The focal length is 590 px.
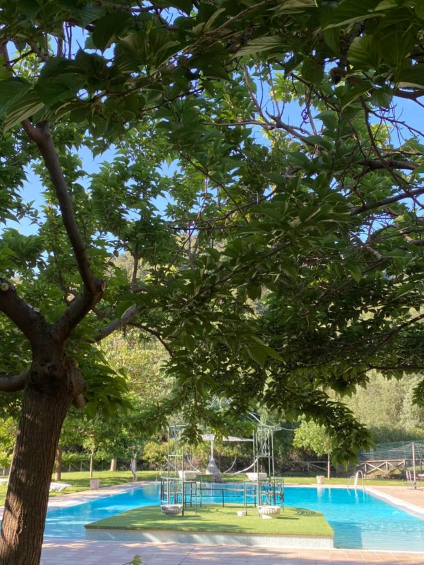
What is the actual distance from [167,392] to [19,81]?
26162 millimetres

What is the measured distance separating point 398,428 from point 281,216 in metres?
34.1

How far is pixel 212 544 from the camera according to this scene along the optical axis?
10570 mm

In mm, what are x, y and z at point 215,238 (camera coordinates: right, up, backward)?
(26, 338, -4580)

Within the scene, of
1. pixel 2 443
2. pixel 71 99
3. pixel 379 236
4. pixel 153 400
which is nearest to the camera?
pixel 71 99

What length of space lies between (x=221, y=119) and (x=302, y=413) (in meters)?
2.28

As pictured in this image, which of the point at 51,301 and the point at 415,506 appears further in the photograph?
the point at 415,506

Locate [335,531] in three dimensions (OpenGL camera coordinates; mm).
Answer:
(2933, -5930, -13754)

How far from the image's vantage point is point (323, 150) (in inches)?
125

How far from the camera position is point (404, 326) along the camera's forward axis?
3877mm

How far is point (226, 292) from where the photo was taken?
9.32 feet

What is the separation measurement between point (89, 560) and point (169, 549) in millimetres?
1630

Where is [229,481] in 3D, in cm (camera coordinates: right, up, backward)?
(87, -982, -2855)

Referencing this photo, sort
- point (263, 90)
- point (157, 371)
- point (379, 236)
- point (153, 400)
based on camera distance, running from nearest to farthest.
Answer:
point (379, 236), point (263, 90), point (153, 400), point (157, 371)

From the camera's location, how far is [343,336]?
12.7 feet

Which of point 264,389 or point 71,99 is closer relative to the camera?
point 71,99

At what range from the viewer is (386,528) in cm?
1443

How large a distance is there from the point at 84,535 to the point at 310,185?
37.8 ft

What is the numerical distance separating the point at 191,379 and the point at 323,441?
78.0 feet

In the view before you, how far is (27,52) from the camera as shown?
1931 mm

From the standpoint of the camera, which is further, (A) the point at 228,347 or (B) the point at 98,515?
(B) the point at 98,515

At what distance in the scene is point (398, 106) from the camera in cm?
350

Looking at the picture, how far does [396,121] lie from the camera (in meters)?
3.15
